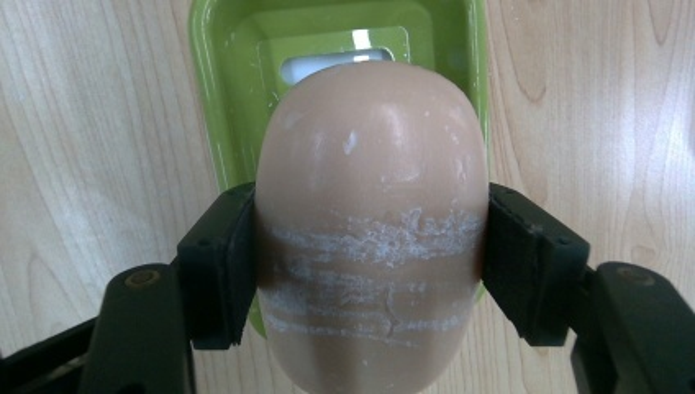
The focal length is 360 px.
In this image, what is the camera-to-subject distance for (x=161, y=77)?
134 millimetres

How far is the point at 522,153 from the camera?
16.3 centimetres

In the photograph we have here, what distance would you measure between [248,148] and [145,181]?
0.143 ft

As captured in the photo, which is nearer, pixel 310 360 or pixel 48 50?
pixel 310 360

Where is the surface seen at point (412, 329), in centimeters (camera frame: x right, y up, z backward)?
(1.3, -2.6, -7.1)

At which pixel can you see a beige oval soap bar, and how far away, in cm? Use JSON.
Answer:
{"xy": [374, 222], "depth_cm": 6.4}

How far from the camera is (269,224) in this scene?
70 millimetres

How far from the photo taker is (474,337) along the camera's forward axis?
0.180m

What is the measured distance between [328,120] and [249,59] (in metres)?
0.088

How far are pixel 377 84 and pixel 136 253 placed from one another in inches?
5.14

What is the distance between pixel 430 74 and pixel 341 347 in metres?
0.057

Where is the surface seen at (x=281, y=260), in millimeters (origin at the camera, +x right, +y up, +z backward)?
(-13, -12, -70)

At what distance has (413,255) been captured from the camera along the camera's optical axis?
66mm

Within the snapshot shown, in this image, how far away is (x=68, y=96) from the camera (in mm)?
131

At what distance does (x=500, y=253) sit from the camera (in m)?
0.076

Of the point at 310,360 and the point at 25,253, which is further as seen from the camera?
the point at 25,253

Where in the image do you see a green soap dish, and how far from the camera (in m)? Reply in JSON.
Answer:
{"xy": [220, 105], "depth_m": 0.114}

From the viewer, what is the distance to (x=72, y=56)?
12.9cm

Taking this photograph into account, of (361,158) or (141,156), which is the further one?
(141,156)
